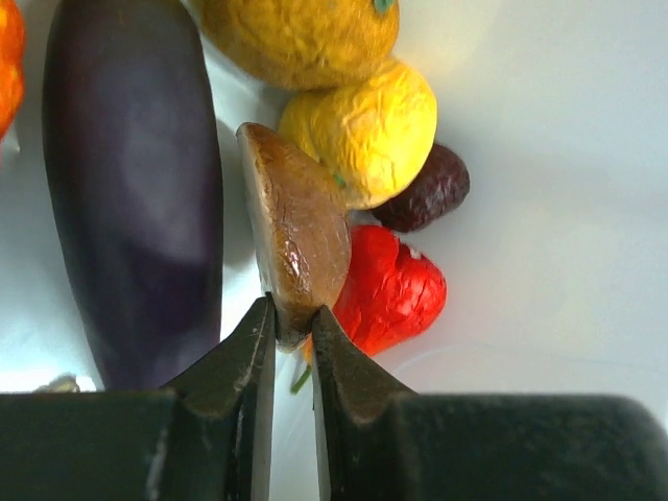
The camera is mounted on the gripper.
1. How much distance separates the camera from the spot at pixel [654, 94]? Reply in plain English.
The distance from the camera to the spot at pixel [654, 94] is 16.6 centimetres.
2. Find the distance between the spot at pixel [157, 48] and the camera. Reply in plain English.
The z-distance from the camera to the spot at pixel [157, 48] is 11.4 centimetres.
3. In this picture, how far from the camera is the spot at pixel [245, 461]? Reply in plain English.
The depth at the spot at pixel [245, 461] is 7.0 centimetres.
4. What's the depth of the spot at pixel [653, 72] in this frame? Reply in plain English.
The estimated depth of the spot at pixel [653, 72] from the camera is 16.4 centimetres.
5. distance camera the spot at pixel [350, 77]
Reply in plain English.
The camera is separated from the spot at pixel [350, 77] by 14.7 centimetres.
